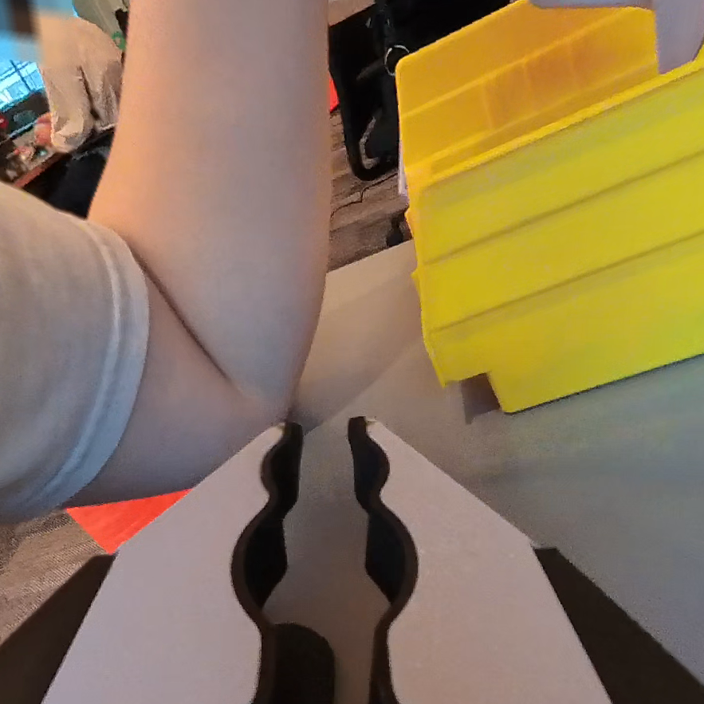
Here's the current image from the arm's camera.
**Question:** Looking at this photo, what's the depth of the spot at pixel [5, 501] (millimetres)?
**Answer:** 233 mm, roughly.

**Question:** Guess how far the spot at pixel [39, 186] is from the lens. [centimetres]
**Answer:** Close to 322.0 cm.

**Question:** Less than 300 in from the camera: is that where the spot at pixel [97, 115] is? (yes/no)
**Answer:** Yes.

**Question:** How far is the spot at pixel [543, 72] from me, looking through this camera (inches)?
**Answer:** 15.0 in or so.

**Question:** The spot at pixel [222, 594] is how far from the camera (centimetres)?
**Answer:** The spot at pixel [222, 594] sits about 8.2 cm away.

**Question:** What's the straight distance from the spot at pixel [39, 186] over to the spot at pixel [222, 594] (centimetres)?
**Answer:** Roughly 354.3 cm.

